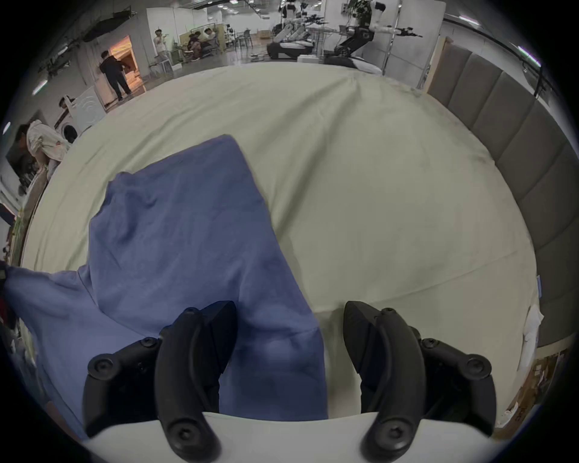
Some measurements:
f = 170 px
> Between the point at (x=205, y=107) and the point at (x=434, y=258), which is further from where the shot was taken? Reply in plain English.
For the point at (x=434, y=258) versus the point at (x=205, y=107), the deeper object is the point at (x=205, y=107).
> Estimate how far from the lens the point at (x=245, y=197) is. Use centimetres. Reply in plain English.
The camera sees the point at (x=245, y=197) at a depth of 18 centimetres.
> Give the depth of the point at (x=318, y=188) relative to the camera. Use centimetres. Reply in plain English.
The point at (x=318, y=188) has a depth from the camera of 13 centimetres.
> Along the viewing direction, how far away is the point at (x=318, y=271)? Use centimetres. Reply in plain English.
Along the camera's viewing axis, the point at (x=318, y=271) is 11 centimetres out.
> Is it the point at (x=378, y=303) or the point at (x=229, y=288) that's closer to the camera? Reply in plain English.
Between the point at (x=229, y=288) and the point at (x=378, y=303), the nearer to the camera turns out to be the point at (x=378, y=303).
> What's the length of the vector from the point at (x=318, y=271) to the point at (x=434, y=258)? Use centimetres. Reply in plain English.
The distance of the point at (x=318, y=271) from the point at (x=434, y=258) is about 11 centimetres.
